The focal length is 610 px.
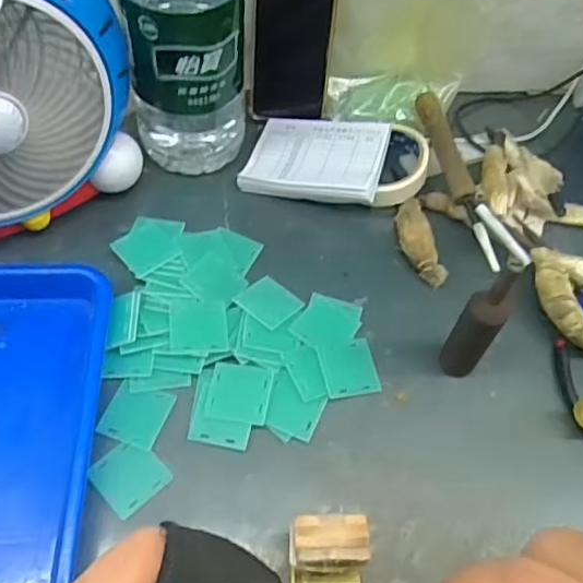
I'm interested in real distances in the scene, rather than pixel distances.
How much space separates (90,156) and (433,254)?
12.24 inches

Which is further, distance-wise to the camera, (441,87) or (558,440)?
(441,87)

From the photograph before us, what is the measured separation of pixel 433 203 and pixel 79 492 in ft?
1.300

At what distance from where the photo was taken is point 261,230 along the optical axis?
1.898 ft

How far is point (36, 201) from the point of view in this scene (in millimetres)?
520

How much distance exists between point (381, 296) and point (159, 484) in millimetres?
241

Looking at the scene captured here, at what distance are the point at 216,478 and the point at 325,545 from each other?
105 mm

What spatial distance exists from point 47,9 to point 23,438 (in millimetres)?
309

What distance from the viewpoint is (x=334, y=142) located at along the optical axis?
0.605m

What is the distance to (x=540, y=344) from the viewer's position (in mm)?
515

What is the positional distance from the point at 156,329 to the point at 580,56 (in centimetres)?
52.5

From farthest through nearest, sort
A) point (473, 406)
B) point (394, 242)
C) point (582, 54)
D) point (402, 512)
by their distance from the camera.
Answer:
point (582, 54) > point (394, 242) > point (473, 406) > point (402, 512)

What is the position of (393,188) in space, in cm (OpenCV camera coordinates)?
(9.8, -9.9, 58.4)

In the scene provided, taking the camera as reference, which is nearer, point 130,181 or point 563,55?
point 130,181

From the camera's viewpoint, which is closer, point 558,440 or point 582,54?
point 558,440

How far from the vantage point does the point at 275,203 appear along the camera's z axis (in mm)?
596

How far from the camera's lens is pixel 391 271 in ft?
1.818

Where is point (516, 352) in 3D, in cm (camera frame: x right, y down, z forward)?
(18.8, 5.1, 51.0)

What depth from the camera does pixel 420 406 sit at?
1.591 ft

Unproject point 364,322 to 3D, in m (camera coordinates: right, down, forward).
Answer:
(0.062, 0.027, 0.522)

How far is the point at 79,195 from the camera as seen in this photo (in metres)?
0.565

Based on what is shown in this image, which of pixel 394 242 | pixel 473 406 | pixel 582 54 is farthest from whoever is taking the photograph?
pixel 582 54

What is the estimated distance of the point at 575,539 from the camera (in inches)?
7.46
